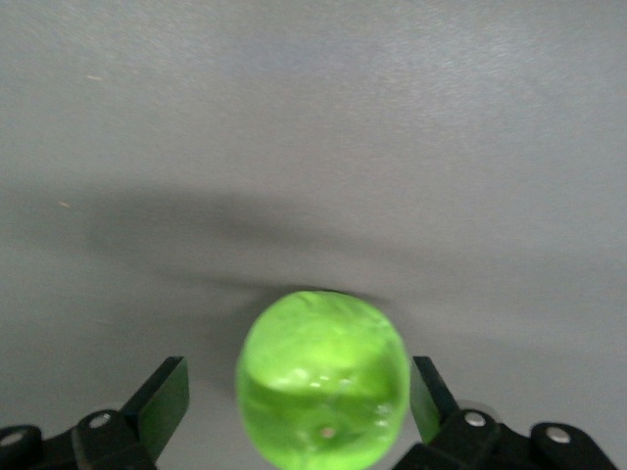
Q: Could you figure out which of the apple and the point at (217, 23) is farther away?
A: The point at (217, 23)
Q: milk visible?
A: Nope
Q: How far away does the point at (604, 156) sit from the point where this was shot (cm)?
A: Approximately 18.9 centimeters
